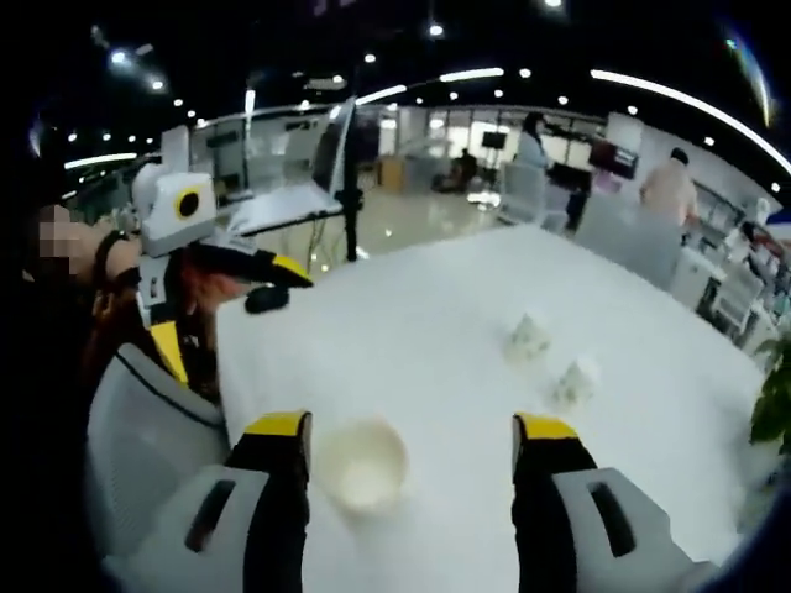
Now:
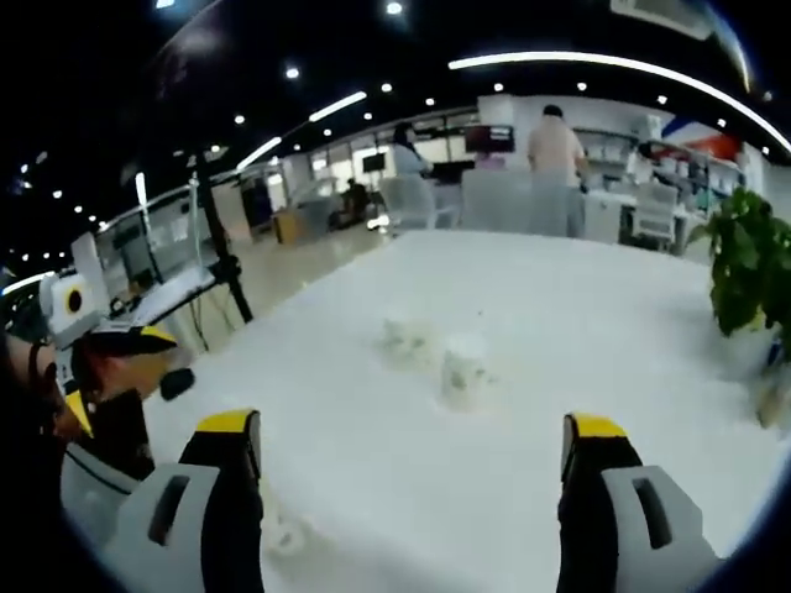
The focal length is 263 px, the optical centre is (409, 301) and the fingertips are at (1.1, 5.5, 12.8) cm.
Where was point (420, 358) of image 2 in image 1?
[536, 361]
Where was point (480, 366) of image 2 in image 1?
[593, 390]
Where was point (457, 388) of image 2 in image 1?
[568, 400]
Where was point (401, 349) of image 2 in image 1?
[525, 347]
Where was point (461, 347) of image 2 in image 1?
[584, 367]
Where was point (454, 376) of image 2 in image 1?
[569, 389]
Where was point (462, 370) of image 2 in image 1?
[578, 387]
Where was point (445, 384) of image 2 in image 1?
[557, 393]
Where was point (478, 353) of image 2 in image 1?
[595, 378]
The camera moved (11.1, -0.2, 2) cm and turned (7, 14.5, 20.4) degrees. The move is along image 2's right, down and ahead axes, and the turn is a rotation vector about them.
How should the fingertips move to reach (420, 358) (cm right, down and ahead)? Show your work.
Same point in image 1: (536, 361)
Lens distortion: too large to triangulate
Depth ≈ 37.2 cm
Right of the camera ≈ 1.7 cm
Down from the camera ≈ 8.3 cm
From the fingertips = (right, down, depth) - fingertips = (1.7, 8.3, 37.2) - (1.1, 5.5, 12.8) = (0.6, 2.8, 24.4) cm
Would the fingertips close on that exact spot? no
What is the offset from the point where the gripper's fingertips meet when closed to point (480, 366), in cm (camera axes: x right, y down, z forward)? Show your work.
Same point in image 1: (593, 390)
Lens distortion: too large to triangulate
Depth ≈ 26.6 cm
Right of the camera ≈ 7.5 cm
Down from the camera ≈ 6.9 cm
From the fingertips = (right, down, depth) - fingertips = (7.5, 6.9, 26.6) - (1.1, 5.5, 12.8) = (6.4, 1.4, 13.8) cm
Would the fingertips close on that exact spot? no
